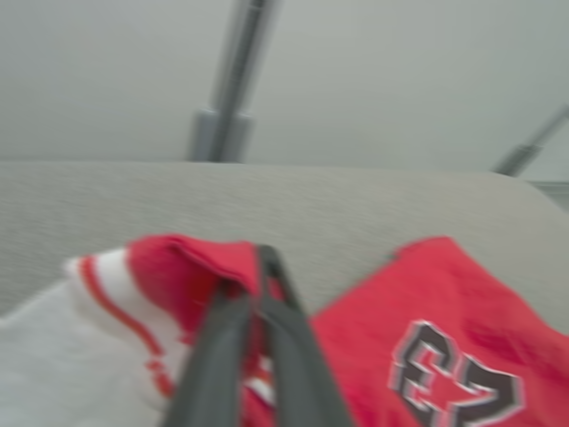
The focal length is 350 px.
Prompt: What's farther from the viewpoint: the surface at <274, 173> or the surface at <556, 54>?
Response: The surface at <556, 54>.

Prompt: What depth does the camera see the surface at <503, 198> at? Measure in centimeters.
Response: 53.1 cm.

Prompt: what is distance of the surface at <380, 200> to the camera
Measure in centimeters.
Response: 41.2 cm.

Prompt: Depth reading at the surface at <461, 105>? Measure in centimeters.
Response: 87.3 cm.

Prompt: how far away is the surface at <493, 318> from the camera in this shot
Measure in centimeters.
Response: 27.8 cm.

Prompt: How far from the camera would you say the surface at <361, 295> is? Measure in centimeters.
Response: 25.8 cm.

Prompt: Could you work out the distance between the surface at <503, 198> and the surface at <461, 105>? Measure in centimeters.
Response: 43.3 cm.

